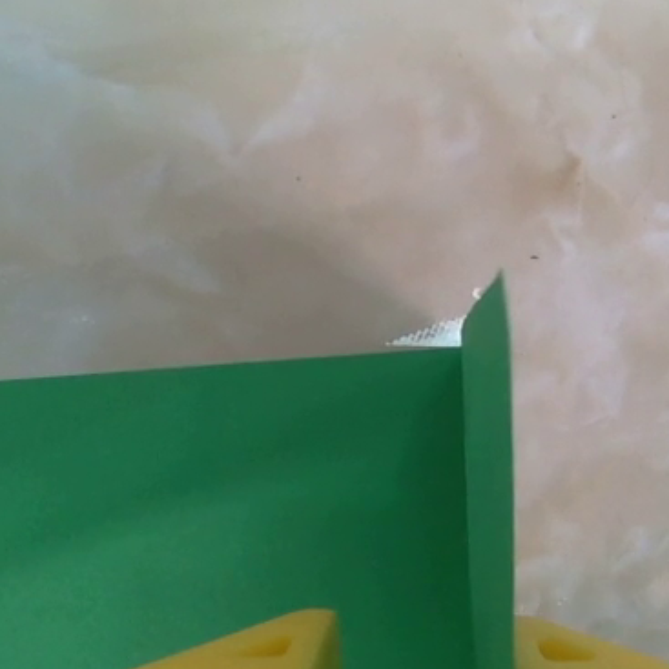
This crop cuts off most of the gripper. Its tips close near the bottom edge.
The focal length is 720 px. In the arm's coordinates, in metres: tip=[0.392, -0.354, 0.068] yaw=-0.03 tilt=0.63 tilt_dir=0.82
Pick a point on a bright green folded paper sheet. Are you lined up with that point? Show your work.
Bright green folded paper sheet: pixel (205, 489)
Going straight down, the gripper lands at: (305, 563)
Gap right in the picture ≈ -0.019 m
Gap up in the picture ≈ 0.015 m
Picture right, in the arm's axes = (cos(yaw), sin(yaw)) = (cos(-0.03), sin(-0.03)) = (1.000, -0.030)
Picture up, in the arm's axes = (-sin(yaw), cos(yaw)) = (0.030, 1.000)
Move = gap right * picture right + gap up * picture up = -0.019 * (1.000, -0.030) + 0.015 * (0.030, 1.000) = (-0.019, 0.016) m
Target = tip + move = (0.392, -0.354) + (-0.019, 0.016) = (0.373, -0.338) m
Length of the move = sqrt((-0.019)^2 + 0.016^2) = 0.025 m
Lined up (within 0.02 m)? 0.025 >= 0.02, so no
